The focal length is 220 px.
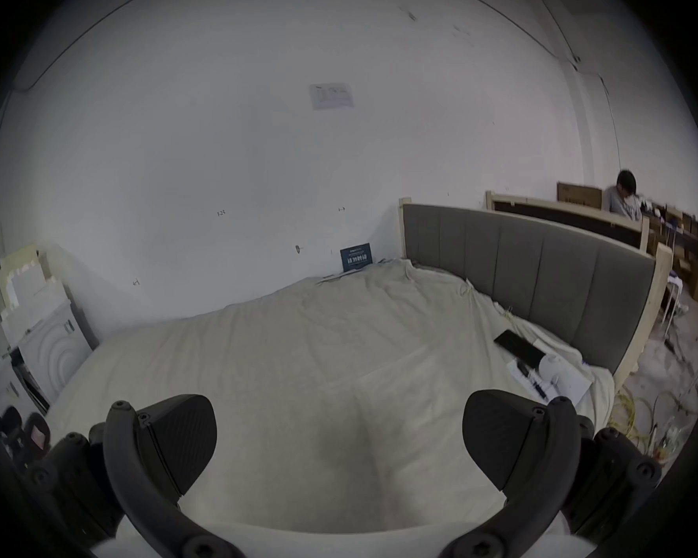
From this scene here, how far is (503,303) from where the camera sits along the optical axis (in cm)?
61.4

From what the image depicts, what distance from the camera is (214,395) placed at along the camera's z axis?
486 mm

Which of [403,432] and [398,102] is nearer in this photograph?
[403,432]

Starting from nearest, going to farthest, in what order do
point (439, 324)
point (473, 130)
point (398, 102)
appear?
point (439, 324), point (398, 102), point (473, 130)

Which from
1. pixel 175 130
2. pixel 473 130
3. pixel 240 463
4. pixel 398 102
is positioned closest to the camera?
pixel 240 463

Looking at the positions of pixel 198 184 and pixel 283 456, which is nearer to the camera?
pixel 283 456

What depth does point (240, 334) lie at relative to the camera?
76.5cm

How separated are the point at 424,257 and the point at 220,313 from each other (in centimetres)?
103.5

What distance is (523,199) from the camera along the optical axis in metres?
1.157

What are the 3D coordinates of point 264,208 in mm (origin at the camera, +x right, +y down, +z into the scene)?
(-420, -355, 1035)

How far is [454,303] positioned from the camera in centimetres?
71.4

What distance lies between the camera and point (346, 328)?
708mm

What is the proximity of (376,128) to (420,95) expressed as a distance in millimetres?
435

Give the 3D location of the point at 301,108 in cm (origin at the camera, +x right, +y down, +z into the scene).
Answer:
(-23.4, -87.8, 91.7)

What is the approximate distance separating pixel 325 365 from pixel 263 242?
0.764 m

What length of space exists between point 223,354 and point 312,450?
0.484 metres

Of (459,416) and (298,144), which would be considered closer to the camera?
(459,416)

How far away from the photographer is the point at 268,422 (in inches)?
16.26

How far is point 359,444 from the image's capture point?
0.355m

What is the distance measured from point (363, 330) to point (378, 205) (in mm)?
792

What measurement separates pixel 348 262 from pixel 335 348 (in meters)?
0.707

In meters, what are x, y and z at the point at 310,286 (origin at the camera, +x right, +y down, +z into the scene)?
(-0.191, 0.037, 1.103)

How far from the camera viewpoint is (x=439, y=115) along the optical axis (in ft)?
3.715
